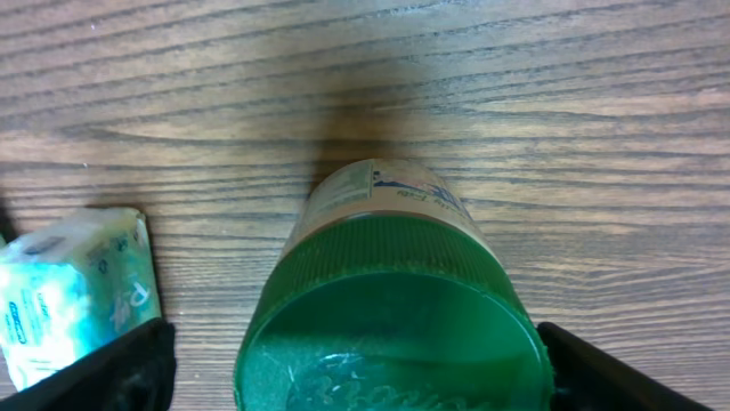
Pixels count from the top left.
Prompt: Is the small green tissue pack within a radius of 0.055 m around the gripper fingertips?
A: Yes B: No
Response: B

